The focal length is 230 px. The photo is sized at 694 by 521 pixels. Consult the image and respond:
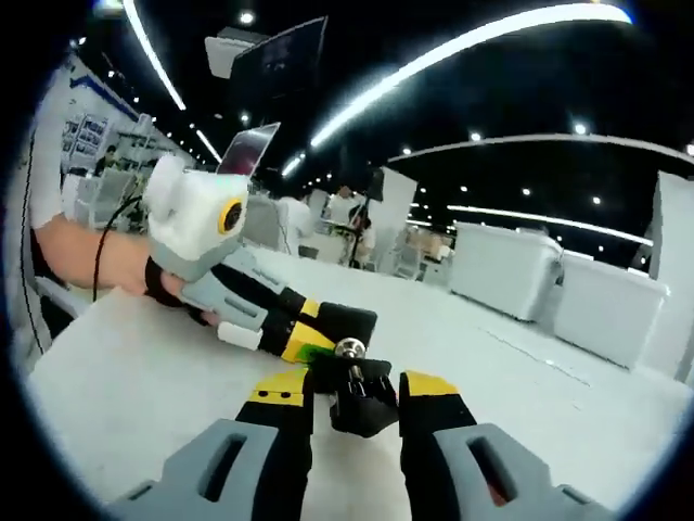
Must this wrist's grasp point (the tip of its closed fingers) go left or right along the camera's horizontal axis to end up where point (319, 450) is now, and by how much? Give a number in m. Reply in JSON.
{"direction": "left", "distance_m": 0.032}

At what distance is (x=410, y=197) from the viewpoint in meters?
5.072

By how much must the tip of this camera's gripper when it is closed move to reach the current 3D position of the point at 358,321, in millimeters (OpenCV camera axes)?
(-12, -6, 57)

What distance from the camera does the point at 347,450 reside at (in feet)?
0.307

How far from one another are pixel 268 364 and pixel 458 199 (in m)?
5.470

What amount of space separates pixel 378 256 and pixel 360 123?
94.95 inches

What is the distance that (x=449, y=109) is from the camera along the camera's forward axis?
2.462m

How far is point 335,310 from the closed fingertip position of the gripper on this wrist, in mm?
64

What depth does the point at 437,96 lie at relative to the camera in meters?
2.310

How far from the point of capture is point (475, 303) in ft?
2.539

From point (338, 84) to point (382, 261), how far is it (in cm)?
280.0

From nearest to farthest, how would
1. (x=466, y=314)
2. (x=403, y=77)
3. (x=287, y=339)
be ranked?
(x=287, y=339) < (x=466, y=314) < (x=403, y=77)

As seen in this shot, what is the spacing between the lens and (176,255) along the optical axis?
11.1 centimetres

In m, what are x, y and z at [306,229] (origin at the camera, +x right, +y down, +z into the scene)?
(-0.427, -0.261, 1.805)

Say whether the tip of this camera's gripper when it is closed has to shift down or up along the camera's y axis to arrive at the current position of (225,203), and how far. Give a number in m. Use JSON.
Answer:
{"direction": "up", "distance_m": 0.093}

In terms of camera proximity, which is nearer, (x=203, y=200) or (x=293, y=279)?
(x=203, y=200)

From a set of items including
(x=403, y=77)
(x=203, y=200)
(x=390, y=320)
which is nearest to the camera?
(x=203, y=200)

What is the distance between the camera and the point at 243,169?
27.61 inches

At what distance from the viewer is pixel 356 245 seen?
200.8cm

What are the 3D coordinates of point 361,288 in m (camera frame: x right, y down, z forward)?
(0.005, 0.060, 0.527)

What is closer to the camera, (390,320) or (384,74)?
(390,320)

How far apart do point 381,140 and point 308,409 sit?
4.586 m

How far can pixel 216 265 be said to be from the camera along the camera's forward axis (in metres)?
0.160

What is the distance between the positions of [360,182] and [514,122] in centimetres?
229.3

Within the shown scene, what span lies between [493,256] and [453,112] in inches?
112.52

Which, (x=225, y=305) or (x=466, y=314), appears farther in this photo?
(x=466, y=314)

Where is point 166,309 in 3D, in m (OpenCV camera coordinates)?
(-0.183, 0.045, 0.157)
